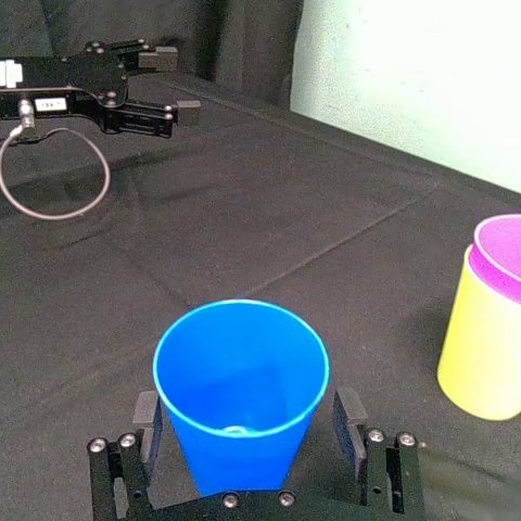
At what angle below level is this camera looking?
about 37 degrees
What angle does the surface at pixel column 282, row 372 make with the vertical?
about 5 degrees
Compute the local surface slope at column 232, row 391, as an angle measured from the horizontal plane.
about 84 degrees
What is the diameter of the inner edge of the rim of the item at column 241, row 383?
about 6.0 cm
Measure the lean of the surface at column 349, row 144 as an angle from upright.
about 90 degrees
